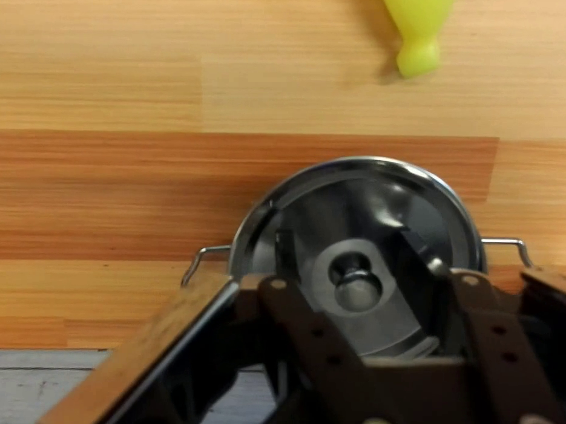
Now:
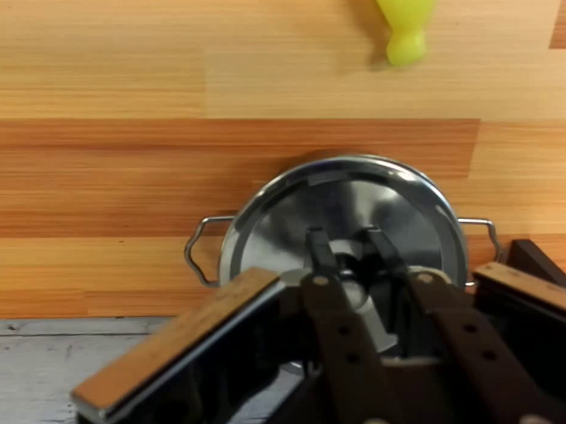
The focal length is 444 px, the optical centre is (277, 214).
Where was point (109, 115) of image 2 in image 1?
[98, 127]
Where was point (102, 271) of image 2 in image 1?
[84, 298]
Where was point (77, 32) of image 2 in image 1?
[66, 38]
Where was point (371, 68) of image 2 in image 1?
[381, 81]
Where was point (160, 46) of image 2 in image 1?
[155, 54]
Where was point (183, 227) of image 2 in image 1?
[174, 251]
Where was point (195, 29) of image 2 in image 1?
[193, 36]
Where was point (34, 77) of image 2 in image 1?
[19, 84]
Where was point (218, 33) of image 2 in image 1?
[216, 41]
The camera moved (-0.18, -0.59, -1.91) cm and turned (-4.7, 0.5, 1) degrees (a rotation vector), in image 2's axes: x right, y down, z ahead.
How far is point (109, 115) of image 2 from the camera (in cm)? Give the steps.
Same point in image 1: (98, 127)
Lens distortion: small
Without the rotation = (98, 127) rotated by (4.7, -0.5, -1) degrees = (88, 91)
Parallax in y = 91 - 115 = -24 px
Pixels from centre = 91 - 214 = -123 px
Depth = (focal length · move down - pixels from centre · move ahead) / parallax = (444 · (-0.59) - (-123) · (-1.91)) / (-24) = (-261.96 - 234.93) / (-24) = -496.89 / (-24) = 20.7 cm
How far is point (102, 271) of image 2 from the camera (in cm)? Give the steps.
Same point in image 1: (84, 298)
Lens distortion: small
Without the rotation = (84, 298) rotated by (4.7, -0.5, -1) degrees = (83, 264)
Parallax in x = 83 - 102 = -19 px
Pixels from centre = 83 - 277 = -194 px
Depth = (focal length · move right - pixels from centre · move ahead) / parallax = (444 · (-0.18) - (-194) · (-1.91)) / (-19) = (-79.92 - 370.54) / (-19) = -450.46 / (-19) = 23.7 cm
